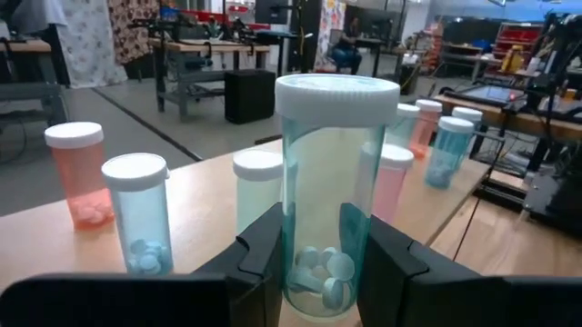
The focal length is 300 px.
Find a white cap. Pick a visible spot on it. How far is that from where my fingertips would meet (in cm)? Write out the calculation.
Where the fingertips would meet: pixel (320, 217), depth ≈ 11.0 cm
White cap: pixel (326, 100), depth ≈ 5.9 cm
Forward = object depth - fingertip depth = 5.9 - 11.0 = -5.1 cm
Right of the fingertips ≈ -0.3 cm
Down from the fingertips ≈ -3.2 cm
Straight-line distance = √(forward² + right² + down²) = √((-5.1)² + (-0.3)² + (-3.2)²) = 6.0 cm
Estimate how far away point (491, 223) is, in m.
0.45
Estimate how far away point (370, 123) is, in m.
0.06
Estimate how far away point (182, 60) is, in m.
3.12
